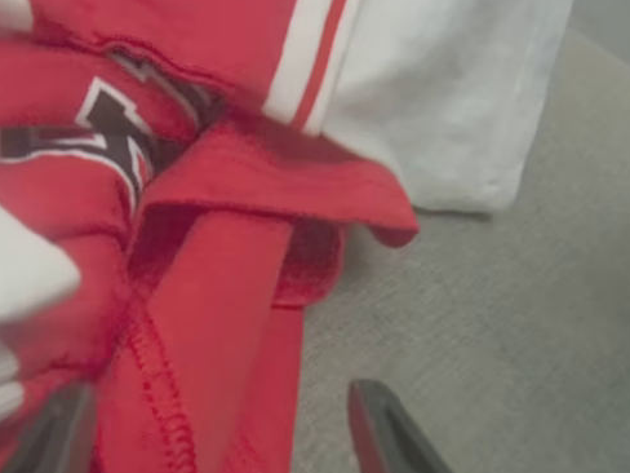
**camera to the spot at column 191, row 22 distance pls**
156 mm.

**Can you tell how far the spot at column 13, row 194 is from the camera?**
Roughly 130 mm from the viewpoint.

**For the spot at column 579, row 331 and the spot at column 389, row 3, which is farther from the camera?**
I think the spot at column 579, row 331.

**Give me the depth of the spot at column 217, row 65.**
151 mm.

**how far apart the spot at column 247, row 27 and the spot at column 579, row 331**
Roughly 164 mm.

**The spot at column 13, row 194 and the spot at column 217, row 65: distance?**
I get 54 mm.

